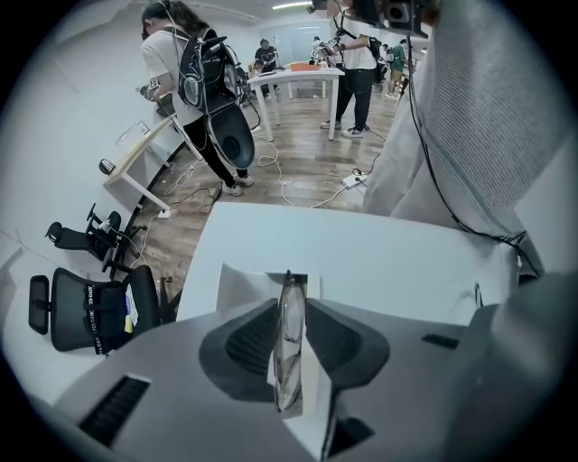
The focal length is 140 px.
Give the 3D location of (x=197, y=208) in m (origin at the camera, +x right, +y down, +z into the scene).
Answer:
(-0.973, -0.245, 1.287)

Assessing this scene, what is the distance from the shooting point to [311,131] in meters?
1.55

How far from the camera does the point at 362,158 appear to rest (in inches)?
48.77

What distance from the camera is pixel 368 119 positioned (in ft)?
5.21

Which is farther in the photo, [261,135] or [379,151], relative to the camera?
[261,135]

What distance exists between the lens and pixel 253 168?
139.2 cm

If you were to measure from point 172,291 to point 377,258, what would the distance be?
151.7 cm

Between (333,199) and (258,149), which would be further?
(258,149)

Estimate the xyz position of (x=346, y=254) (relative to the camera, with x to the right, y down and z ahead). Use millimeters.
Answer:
(67, 27, 148)

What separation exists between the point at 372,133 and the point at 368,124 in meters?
0.32

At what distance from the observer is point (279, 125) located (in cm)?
172.5

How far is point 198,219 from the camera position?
4.016ft

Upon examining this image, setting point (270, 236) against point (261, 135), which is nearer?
point (270, 236)

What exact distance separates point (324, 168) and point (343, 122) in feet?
3.69

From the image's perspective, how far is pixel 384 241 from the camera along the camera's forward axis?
14.7 centimetres

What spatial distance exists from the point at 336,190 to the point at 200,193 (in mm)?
1467

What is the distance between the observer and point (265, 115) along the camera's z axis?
4.090 ft
